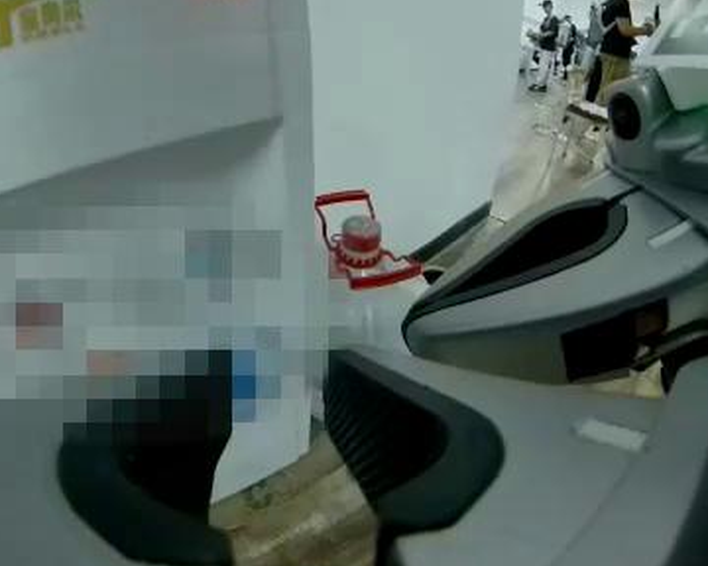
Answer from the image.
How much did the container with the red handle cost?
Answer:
The photo can't tell me that.
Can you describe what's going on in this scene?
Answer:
Grey and black gripper parts fill much of the foreground, close to white panels and a clear container with a red cap and red handle. Part of the left side is blurred out with large square pixels. In the background at the top right, several people are standing in a bright indoor space.
What distance is the point located at 111,99 from the camera at?
Answer:
Around 0.082 metres.
Is the surface at 12,87 at a shallower depth than the surface at 201,193?
Answer:
Yes.
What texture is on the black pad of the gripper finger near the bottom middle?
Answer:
It has a row of narrow parallel ridges.
